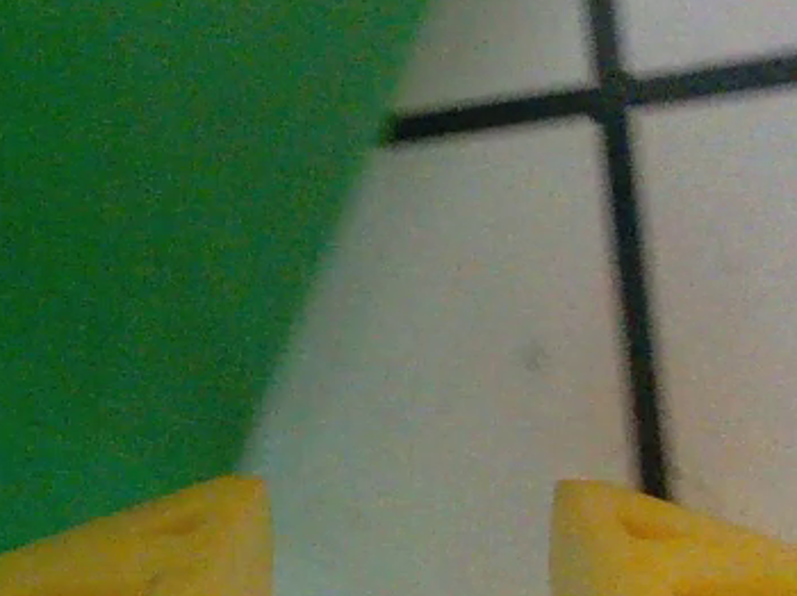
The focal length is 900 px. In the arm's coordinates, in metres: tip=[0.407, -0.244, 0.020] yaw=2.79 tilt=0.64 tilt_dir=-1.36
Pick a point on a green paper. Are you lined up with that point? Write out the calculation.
Green paper: pixel (37, 62)
Spot straight below the gripper: (447, 492)
Offset right in the image ≈ -0.056 m
Offset up in the image ≈ 0.055 m
Image right, in the arm's axes = (cos(yaw), sin(yaw)) = (cos(2.79), sin(2.79)) = (-0.939, 0.344)
Image up, in the arm's axes = (-sin(yaw), cos(yaw)) = (-0.344, -0.939)
Move = offset right · image right + offset up · image up = -0.056 · (-0.939, 0.344) + 0.055 · (-0.344, -0.939) = (0.034, -0.071) m
Target = tip + move = (0.407, -0.244) + (0.034, -0.071) = (0.441, -0.315) m
Distance to move = √(0.034² + (-0.071)²) = 0.079 m
Lined up (within 0.02 m)? 0.079 ≥ 0.02, so no
